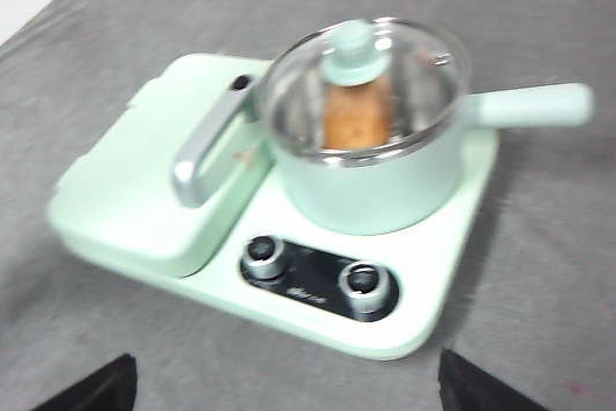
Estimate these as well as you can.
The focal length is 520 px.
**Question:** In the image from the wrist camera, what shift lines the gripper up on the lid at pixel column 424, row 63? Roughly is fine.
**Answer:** 10 centimetres to the right; 5 centimetres up

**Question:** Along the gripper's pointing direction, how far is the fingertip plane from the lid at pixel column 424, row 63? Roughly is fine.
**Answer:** 32 centimetres

